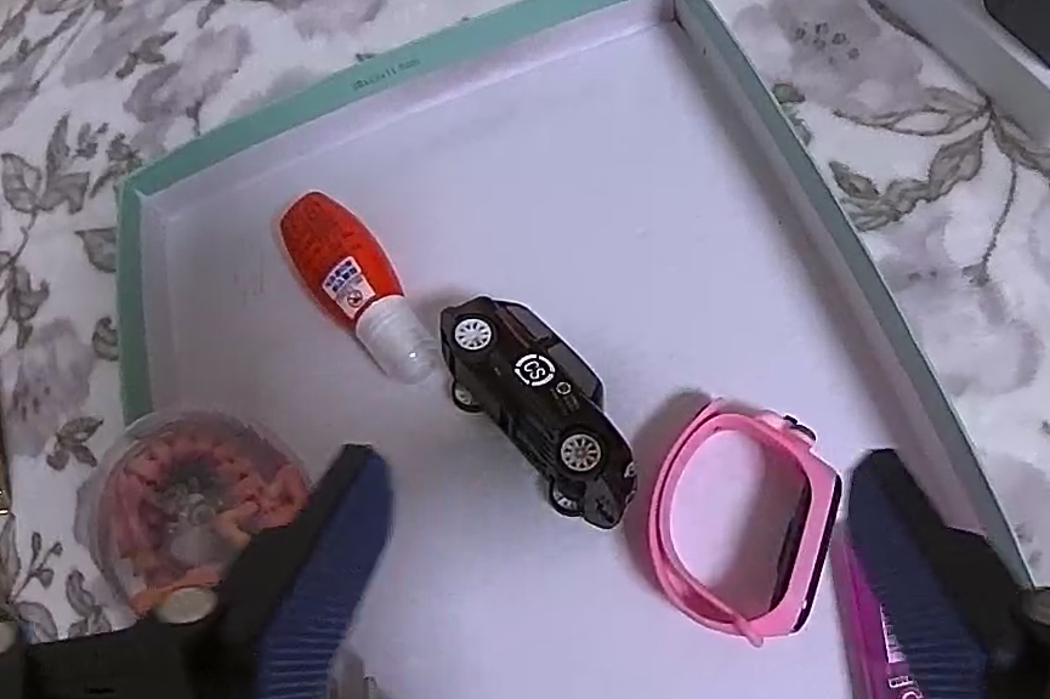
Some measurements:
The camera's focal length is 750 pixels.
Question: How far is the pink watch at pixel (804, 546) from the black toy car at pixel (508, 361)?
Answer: 92mm.

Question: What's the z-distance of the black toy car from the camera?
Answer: 197mm.

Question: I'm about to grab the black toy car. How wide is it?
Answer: 29mm.

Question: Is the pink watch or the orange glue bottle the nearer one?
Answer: The pink watch.

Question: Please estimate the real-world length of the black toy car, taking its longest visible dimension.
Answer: 71mm.

